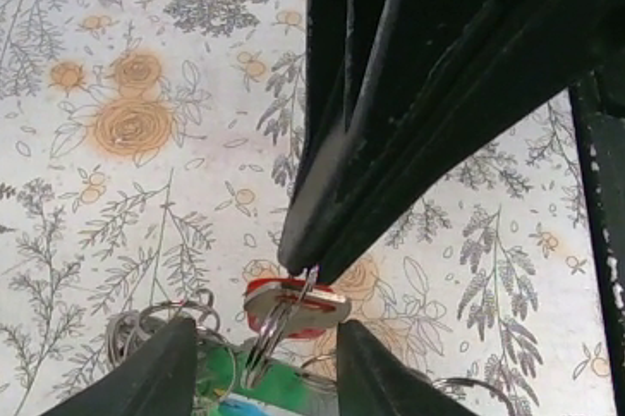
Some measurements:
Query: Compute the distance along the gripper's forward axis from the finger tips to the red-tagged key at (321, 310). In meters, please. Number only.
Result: 0.008
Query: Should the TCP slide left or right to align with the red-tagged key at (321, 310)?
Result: right
